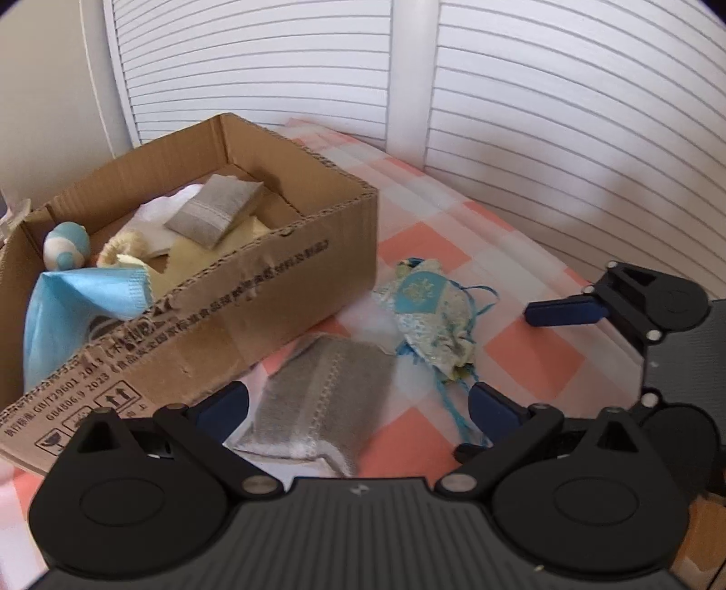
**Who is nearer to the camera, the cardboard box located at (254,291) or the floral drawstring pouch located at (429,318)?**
the cardboard box

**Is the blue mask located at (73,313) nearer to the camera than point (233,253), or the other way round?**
point (233,253)

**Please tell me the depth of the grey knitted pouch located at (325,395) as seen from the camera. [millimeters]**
roughly 156 mm

